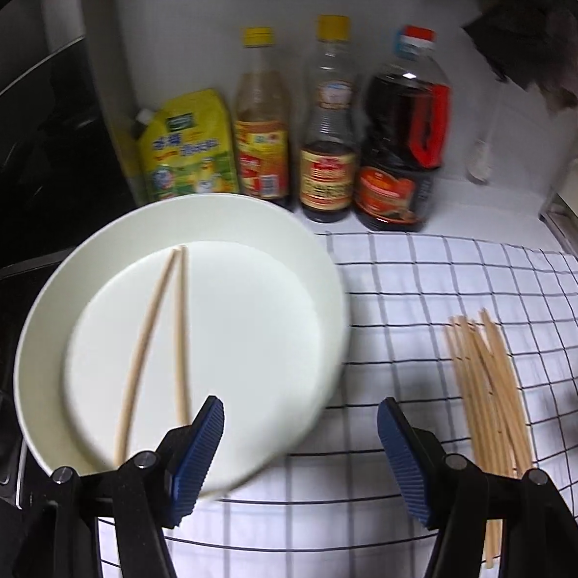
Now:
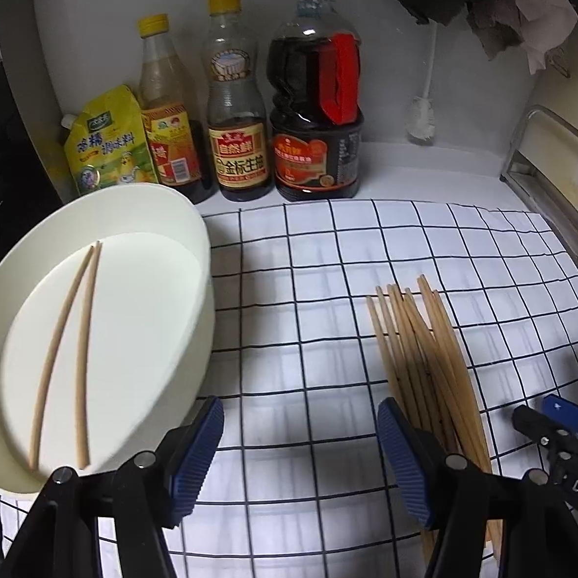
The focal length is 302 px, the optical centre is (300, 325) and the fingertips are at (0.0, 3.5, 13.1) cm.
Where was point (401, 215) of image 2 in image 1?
[466, 253]
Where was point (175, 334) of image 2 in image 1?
[280, 346]
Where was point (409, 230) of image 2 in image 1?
[473, 267]
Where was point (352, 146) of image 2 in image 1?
[431, 186]
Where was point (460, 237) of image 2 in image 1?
[512, 276]
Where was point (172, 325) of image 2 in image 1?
[281, 337]
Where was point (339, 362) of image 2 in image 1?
[424, 381]
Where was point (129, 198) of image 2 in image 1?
[228, 207]
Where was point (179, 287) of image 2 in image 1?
[279, 301]
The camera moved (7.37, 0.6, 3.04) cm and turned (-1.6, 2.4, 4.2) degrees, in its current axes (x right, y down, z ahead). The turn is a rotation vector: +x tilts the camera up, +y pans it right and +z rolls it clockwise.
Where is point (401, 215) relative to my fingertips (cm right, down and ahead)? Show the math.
Same point in image 1: (466, 253)
Lens distortion: too large to triangulate
Depth ~ 29.1 cm
Right of the camera ~ 10.6 cm
Down from the camera ~ -11.6 cm
From the fingertips = (right, down, depth) - fingertips = (10.6, -11.6, 29.1) - (0.0, 3.5, 13.1) = (10.6, -15.1, 16.0) cm
Would closing now pinch that exact spot? no
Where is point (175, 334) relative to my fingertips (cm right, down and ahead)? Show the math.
Same point in image 1: (280, 346)
Lens distortion: too large to triangulate
Depth ~ 21.5 cm
Right of the camera ~ -9.5 cm
Down from the camera ~ 0.6 cm
From the fingertips = (right, down, depth) - fingertips = (-9.5, 0.6, 21.5) - (0.0, 3.5, 13.1) = (-9.5, -2.9, 8.4) cm
Would closing now pinch that exact spot? no
